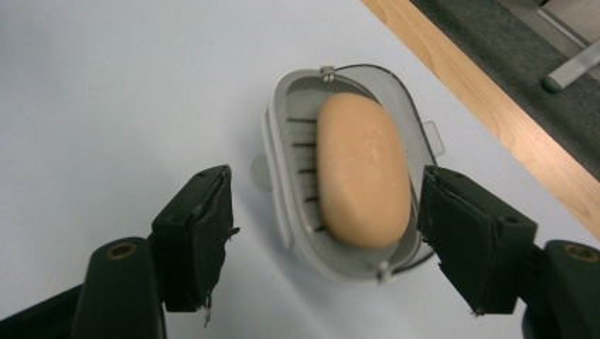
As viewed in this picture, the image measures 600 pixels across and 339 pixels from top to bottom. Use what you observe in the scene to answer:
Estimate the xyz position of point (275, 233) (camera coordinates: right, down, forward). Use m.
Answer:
(-0.016, 0.042, 0.199)

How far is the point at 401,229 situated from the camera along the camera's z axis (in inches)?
6.17

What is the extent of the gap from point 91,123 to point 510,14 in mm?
1582

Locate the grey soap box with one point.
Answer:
(283, 170)

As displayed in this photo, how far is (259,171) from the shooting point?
8.41 inches

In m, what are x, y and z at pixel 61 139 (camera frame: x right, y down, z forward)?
(-0.164, -0.021, 0.211)

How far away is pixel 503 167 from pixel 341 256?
0.524 ft

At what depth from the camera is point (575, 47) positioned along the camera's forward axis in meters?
1.194

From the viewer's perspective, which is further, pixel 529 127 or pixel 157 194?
pixel 529 127

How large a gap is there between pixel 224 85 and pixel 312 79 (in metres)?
0.080

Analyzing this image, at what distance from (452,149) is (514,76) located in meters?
1.210

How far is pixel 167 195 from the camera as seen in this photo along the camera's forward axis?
7.98 inches

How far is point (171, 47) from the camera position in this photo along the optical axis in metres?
0.244

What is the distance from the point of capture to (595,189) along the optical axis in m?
0.252

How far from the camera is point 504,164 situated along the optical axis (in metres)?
0.231

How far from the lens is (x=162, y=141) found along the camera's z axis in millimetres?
216

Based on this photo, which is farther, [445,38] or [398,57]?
[445,38]

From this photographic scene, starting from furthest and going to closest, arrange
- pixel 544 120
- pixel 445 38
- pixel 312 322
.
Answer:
pixel 544 120 > pixel 445 38 > pixel 312 322
